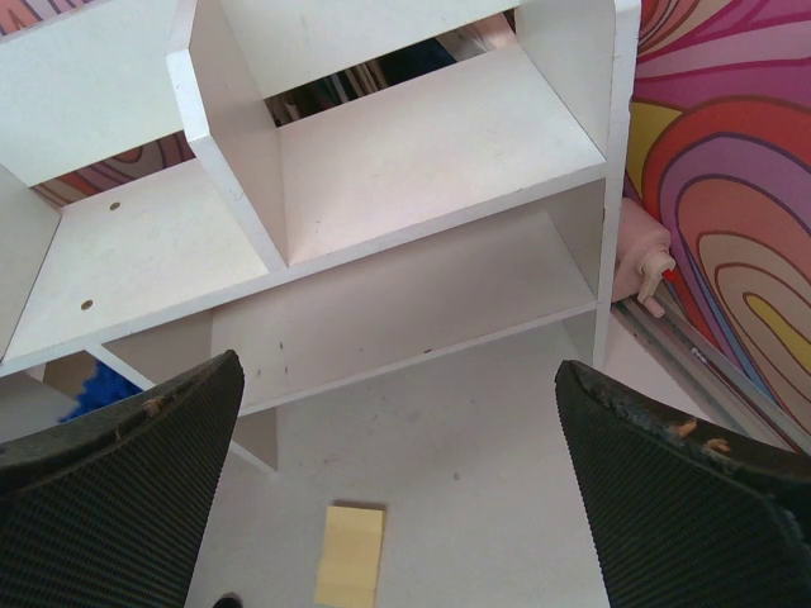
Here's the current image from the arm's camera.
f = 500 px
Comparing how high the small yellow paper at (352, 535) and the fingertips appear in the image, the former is lower.
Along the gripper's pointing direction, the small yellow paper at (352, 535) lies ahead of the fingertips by 4cm.
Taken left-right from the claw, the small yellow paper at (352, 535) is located 4cm left.
